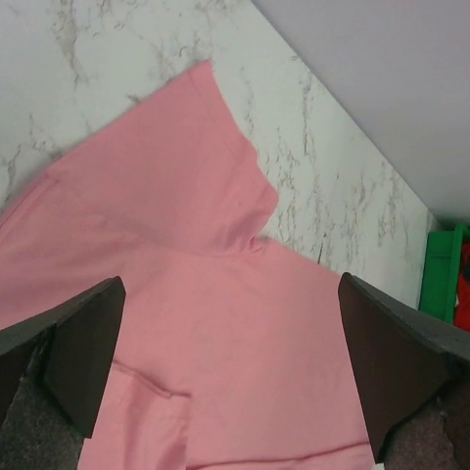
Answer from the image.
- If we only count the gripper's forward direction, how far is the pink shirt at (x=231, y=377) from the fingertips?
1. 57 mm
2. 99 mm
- 1.
